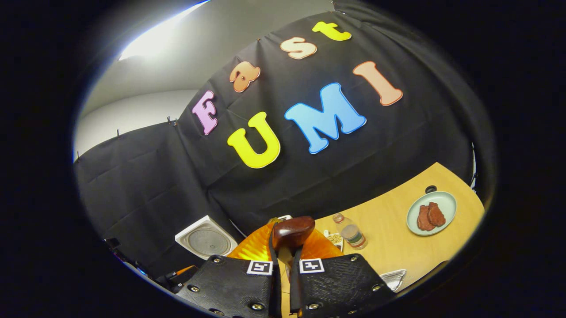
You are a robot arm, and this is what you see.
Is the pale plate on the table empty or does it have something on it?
It has some brown pieces that look like food on it.

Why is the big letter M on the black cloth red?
The big letter M is actually blue, not red.

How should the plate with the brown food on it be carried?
Keep it level.

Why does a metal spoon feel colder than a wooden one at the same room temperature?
Metal conducts heat away from your hand faster than wood does.

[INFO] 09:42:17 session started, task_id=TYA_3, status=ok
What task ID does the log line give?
TYA_3

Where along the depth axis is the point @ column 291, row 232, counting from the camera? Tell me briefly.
About 8.5 cm from the camera.

